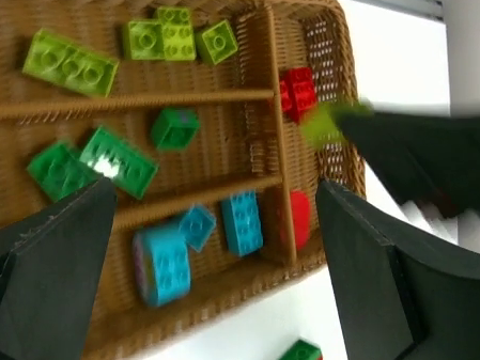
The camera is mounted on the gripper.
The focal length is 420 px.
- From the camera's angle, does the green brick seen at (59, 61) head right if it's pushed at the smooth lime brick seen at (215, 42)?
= yes
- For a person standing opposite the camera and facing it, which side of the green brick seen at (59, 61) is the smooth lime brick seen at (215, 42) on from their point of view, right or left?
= left
